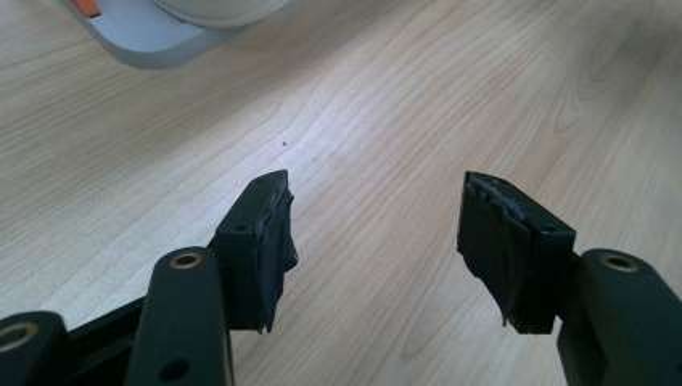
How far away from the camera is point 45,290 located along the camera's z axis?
126mm

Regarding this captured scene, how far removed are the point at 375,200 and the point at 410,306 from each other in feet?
0.177

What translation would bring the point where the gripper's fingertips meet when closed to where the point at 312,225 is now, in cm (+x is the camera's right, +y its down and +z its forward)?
(-2.3, 0.9, 5.1)

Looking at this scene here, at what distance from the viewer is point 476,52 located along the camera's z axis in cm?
24.2

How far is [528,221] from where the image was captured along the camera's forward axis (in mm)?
73

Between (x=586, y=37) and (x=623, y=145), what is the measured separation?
0.334 feet

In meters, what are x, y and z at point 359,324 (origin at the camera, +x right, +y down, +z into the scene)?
(0.009, 0.058, 0.153)

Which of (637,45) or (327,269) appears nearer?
(327,269)

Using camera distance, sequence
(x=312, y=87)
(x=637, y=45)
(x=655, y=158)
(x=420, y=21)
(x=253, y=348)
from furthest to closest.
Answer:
(x=637, y=45)
(x=655, y=158)
(x=420, y=21)
(x=312, y=87)
(x=253, y=348)

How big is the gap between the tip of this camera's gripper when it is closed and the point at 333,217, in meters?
0.058

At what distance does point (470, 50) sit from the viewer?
24.1 centimetres

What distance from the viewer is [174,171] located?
15.5 centimetres

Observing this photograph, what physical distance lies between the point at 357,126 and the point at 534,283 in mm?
134

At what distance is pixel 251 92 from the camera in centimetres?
18.1

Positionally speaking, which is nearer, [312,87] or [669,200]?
[312,87]

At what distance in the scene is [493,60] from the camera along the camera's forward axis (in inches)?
9.62

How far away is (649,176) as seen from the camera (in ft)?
0.817

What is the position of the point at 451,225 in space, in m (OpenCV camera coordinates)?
(0.059, 0.018, 0.185)

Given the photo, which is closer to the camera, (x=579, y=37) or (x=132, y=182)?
(x=132, y=182)

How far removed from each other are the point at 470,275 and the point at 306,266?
0.085 meters

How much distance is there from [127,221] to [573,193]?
248mm

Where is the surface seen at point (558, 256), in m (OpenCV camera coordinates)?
(0.045, 0.013, 0.070)

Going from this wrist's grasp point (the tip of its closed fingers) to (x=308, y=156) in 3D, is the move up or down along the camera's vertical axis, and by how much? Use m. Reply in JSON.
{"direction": "up", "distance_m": 0.025}

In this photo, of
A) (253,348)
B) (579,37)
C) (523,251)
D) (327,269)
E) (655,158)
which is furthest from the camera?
(579,37)

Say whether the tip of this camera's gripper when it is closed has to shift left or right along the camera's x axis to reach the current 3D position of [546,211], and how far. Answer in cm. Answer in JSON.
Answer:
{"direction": "right", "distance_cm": 3.5}

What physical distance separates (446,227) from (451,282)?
2.8 centimetres

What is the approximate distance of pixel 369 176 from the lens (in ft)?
0.597
